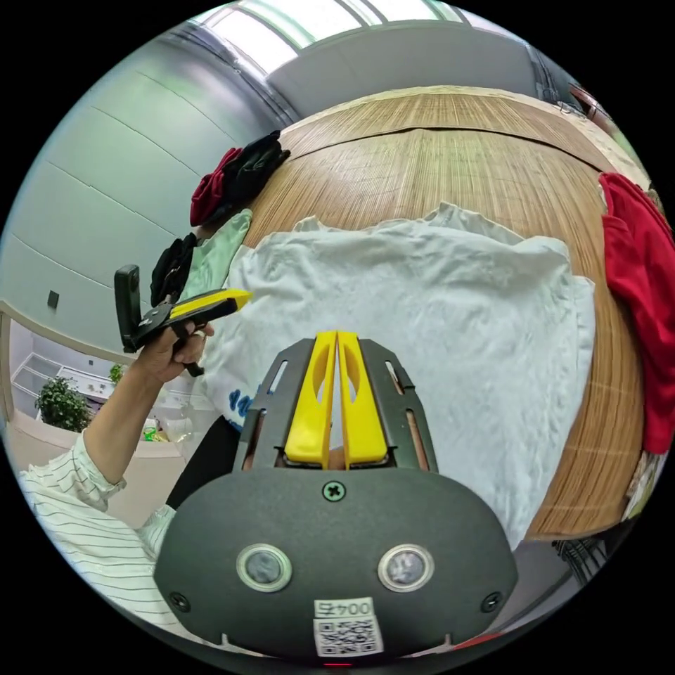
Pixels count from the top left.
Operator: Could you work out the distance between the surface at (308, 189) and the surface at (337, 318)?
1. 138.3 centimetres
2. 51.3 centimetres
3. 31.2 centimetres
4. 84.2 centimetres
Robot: 2. 51.3 centimetres
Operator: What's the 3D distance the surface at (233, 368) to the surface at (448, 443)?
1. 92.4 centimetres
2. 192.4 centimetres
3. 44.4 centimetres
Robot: 3. 44.4 centimetres
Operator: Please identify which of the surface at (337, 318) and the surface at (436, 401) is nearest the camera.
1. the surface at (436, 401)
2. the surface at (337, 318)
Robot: 1. the surface at (436, 401)
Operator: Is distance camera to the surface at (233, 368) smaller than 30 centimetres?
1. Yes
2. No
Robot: 2. No
